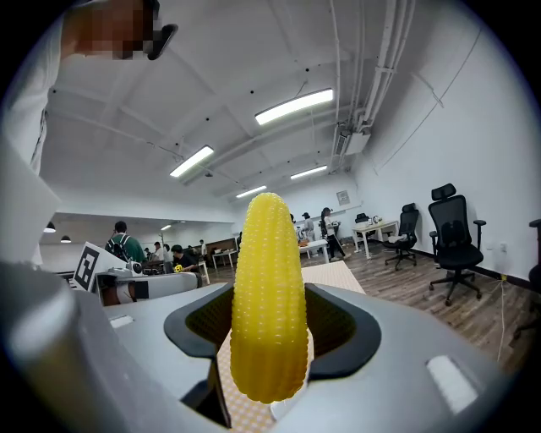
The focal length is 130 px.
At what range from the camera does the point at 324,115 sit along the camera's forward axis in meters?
2.273

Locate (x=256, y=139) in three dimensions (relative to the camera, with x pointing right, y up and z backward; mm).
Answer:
(-312, 1878, -2714)

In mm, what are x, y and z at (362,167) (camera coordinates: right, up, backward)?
(2943, 1649, -3381)

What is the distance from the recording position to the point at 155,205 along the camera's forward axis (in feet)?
8.653

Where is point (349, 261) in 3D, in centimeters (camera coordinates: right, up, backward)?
(198.4, -107.1, -278.8)

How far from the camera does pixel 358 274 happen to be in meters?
1.999

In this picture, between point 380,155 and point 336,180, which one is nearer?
point 380,155

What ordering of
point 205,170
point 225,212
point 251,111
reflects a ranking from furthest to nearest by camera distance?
1. point 225,212
2. point 205,170
3. point 251,111

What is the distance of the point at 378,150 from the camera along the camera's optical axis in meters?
2.281

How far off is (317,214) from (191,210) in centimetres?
456.2

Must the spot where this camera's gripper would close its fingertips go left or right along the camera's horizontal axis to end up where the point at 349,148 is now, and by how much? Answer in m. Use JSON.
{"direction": "right", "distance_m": 2.047}

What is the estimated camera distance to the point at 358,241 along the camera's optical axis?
159.05 inches

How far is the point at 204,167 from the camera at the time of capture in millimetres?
2901

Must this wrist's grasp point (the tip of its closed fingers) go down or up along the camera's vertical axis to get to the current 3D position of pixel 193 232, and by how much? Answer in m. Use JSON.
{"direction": "down", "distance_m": 0.603}

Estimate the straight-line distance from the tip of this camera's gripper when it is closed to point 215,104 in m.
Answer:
2.921

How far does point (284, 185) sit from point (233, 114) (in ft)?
11.483

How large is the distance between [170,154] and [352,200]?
19.796 ft

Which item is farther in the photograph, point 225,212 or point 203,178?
point 225,212

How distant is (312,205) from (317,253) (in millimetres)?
1888

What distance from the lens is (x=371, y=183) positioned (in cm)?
310.6

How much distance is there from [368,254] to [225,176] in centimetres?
445.9

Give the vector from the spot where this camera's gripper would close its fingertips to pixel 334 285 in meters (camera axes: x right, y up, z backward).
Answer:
(0.376, -0.329, -0.530)

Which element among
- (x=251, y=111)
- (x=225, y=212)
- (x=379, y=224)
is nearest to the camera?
(x=251, y=111)

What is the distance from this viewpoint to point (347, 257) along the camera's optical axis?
3.128 m

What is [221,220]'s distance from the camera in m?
4.968

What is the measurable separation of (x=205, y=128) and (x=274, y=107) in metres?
1.686

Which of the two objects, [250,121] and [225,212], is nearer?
[250,121]
